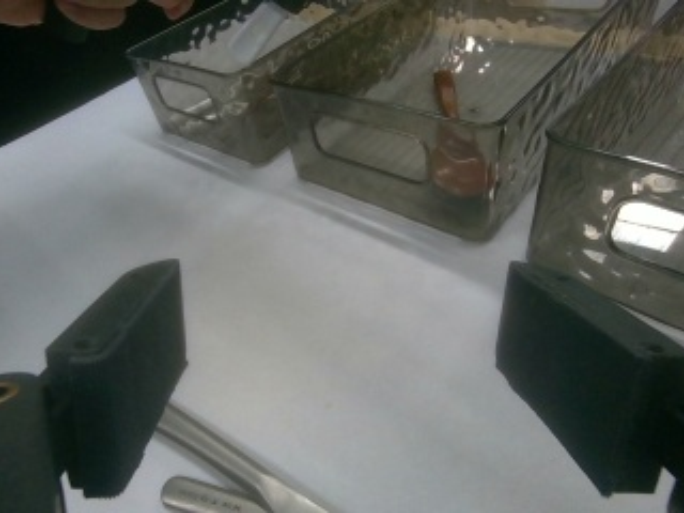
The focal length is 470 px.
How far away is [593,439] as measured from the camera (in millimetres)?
78

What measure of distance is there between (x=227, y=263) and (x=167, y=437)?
0.11 metres

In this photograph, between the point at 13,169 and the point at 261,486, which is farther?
the point at 13,169

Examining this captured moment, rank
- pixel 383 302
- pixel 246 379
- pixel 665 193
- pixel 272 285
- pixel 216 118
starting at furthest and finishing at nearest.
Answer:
pixel 216 118
pixel 272 285
pixel 383 302
pixel 246 379
pixel 665 193

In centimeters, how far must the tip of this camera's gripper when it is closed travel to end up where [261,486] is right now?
12.1

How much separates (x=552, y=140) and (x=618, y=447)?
153 millimetres

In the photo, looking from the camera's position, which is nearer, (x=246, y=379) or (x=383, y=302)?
(x=246, y=379)

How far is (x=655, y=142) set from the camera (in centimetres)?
31.0

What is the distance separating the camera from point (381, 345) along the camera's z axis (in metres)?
0.23

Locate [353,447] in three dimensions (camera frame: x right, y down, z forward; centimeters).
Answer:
(0.4, 8.1, 19.8)

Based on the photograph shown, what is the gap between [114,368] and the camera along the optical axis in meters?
0.07

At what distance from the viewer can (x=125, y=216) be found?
13.55 inches

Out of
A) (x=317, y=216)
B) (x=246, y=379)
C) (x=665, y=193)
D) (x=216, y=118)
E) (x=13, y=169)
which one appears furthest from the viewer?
(x=13, y=169)

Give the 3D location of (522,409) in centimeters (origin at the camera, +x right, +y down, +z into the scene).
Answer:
(7.5, 6.4, 20.1)

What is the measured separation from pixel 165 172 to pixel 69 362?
1.149 ft

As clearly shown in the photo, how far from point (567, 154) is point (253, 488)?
187 mm

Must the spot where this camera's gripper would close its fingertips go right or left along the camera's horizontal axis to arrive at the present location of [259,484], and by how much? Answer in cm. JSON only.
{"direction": "left", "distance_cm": 3.2}

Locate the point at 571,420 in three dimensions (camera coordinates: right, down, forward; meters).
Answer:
(0.039, 0.028, 0.083)

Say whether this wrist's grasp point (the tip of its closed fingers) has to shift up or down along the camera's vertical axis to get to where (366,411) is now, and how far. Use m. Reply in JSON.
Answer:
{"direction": "down", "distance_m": 0.063}

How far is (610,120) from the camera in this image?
25.9 centimetres

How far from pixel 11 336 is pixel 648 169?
1.113 ft

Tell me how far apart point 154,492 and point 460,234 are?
203mm

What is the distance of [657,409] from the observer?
0.232 feet

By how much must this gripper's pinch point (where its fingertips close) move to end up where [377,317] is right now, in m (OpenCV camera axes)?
(0.020, 0.025, 0.133)

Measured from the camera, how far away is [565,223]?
219mm

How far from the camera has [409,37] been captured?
1.325 feet
